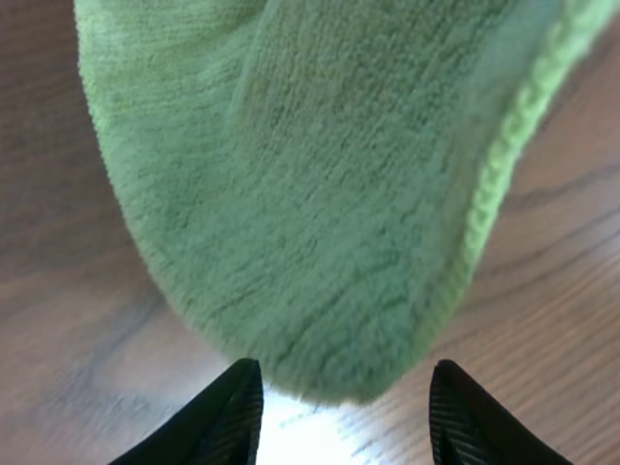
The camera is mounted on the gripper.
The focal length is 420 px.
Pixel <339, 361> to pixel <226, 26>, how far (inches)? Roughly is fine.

around 5in

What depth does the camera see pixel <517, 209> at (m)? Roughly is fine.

around 0.19m

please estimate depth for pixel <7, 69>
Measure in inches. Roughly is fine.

around 6in

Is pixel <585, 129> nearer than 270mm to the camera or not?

yes

